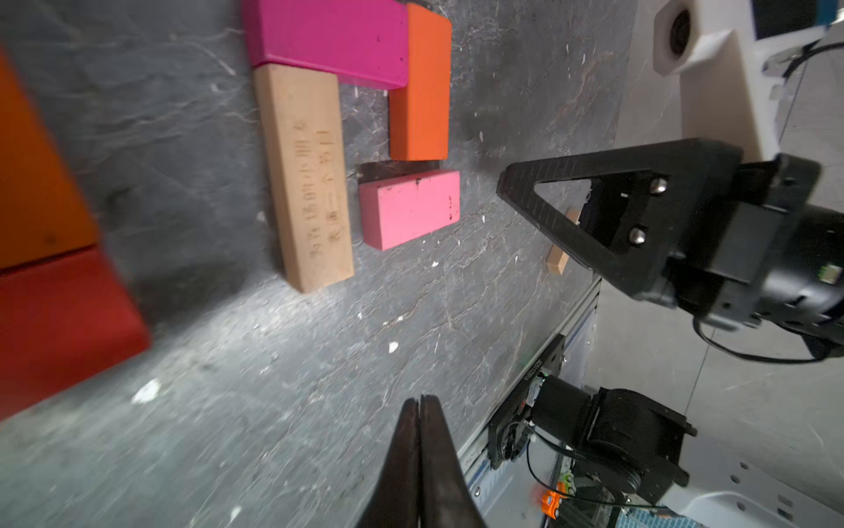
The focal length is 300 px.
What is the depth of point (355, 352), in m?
0.157
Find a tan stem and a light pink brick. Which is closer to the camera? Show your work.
Tan stem: pixel (306, 179), depth ≈ 10.5 cm
Light pink brick: pixel (411, 209), depth ≈ 14.5 cm
Compare the depths: 10.5 < 14.5
Answer: tan stem
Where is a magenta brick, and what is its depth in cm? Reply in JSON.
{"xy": [329, 39], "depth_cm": 10.0}
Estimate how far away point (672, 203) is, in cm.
11.8
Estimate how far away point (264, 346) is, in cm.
12.0
